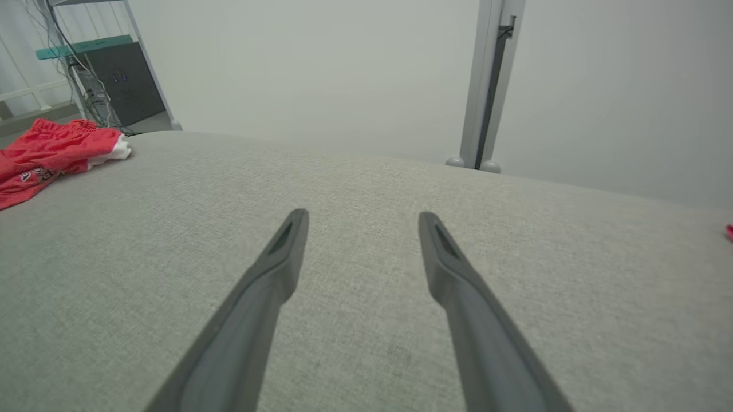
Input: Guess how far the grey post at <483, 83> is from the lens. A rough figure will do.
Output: It's roughly 50cm from the lens.
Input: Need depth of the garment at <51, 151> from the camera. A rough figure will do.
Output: Maybe 34cm.
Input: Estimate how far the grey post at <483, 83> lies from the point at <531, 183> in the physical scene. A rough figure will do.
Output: They're about 30cm apart.
